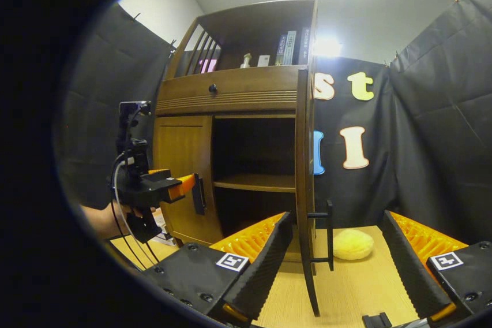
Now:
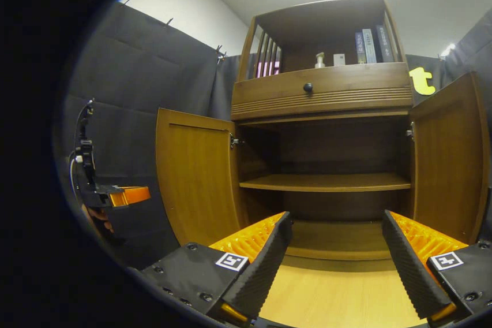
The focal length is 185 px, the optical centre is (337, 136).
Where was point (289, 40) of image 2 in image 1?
[228, 39]
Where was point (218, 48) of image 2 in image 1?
[172, 42]
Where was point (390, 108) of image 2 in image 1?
[280, 110]
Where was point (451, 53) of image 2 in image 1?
[396, 59]
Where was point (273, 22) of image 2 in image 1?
[213, 22]
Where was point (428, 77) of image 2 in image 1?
[369, 82]
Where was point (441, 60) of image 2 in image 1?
[386, 66]
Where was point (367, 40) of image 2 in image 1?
[289, 42]
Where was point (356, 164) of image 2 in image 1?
[272, 165]
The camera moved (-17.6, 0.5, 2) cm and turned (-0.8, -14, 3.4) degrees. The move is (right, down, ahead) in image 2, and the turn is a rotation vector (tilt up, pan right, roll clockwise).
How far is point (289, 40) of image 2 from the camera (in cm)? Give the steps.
In image 1: (228, 39)
Lens distortion: too large to triangulate
Depth ~ 84.1 cm
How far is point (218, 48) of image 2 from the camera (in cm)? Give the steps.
In image 1: (172, 42)
Lens distortion: too large to triangulate
Depth ~ 112.9 cm
